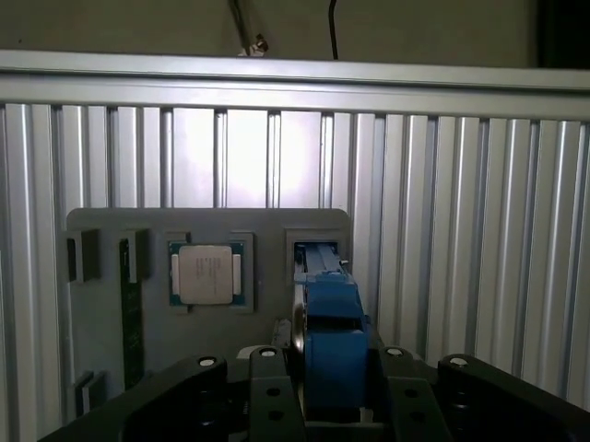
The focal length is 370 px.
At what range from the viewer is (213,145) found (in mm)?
267

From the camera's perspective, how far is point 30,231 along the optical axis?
26.9cm

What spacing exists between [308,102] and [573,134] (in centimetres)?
20.6

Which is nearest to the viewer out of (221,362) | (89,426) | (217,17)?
(89,426)

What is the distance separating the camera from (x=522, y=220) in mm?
280

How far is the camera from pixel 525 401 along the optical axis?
0.292ft

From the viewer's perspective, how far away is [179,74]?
0.855ft

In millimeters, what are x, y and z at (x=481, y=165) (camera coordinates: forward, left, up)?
(275, -141, 46)

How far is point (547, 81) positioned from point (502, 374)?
10.23 inches

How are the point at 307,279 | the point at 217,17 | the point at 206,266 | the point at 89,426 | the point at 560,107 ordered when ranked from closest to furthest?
the point at 89,426 < the point at 307,279 < the point at 206,266 < the point at 560,107 < the point at 217,17

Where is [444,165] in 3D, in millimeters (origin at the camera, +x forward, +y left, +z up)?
(274, -113, 46)

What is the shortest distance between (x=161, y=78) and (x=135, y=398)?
0.237 metres

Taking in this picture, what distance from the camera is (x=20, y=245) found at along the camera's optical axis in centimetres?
26.9

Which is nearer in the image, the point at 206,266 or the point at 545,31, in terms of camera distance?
the point at 206,266

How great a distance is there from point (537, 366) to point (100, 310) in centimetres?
34.5

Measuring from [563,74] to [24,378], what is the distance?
1.546 ft

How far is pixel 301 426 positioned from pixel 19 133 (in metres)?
0.296

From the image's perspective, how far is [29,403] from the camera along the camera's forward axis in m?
0.280

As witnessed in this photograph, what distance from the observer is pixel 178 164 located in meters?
0.267

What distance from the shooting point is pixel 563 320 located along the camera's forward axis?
0.288 m

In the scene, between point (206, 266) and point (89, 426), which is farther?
point (206, 266)

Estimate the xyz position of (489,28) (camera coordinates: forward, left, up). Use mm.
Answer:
(1028, -551, 564)

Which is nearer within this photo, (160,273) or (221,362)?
(221,362)
